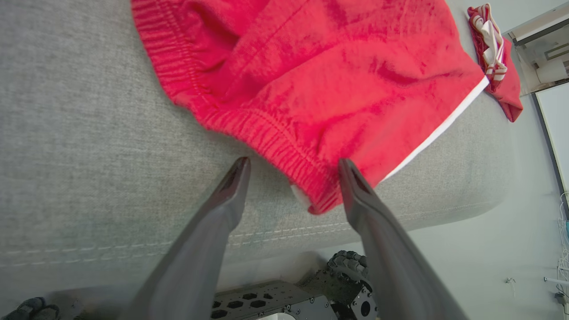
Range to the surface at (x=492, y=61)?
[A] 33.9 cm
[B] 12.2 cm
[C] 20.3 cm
[A] 33.9 cm
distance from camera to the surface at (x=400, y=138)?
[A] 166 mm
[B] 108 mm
[A] 166 mm
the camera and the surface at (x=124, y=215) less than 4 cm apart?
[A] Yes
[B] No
[B] No
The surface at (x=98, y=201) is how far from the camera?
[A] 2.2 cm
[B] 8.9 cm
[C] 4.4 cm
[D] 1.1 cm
[B] 8.9 cm
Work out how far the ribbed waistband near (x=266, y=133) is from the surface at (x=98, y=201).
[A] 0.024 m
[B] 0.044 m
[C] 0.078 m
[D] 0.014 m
[C] 0.078 m
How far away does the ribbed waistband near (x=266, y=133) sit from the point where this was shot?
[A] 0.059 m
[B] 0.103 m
[B] 0.103 m
